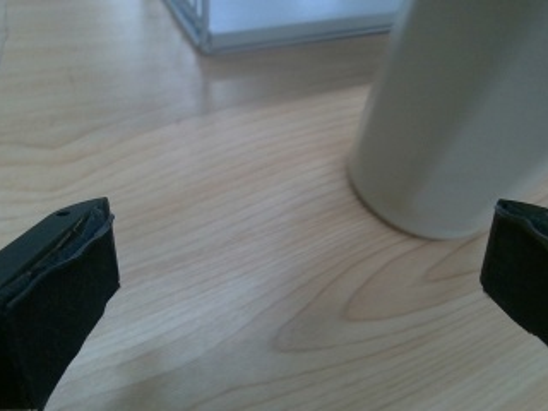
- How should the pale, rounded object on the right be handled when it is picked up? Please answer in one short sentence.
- Grip it gently around its sides and keep it upright while lifting.
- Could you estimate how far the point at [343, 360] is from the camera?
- 13.1 cm.
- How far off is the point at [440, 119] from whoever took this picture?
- 12.7 cm.
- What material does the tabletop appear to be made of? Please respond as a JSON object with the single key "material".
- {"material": "wood"}
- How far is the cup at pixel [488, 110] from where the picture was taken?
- 11.7 cm.
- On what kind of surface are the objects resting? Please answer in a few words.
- A light wood-grain tabletop
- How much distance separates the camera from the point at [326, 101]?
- 21.6 cm.
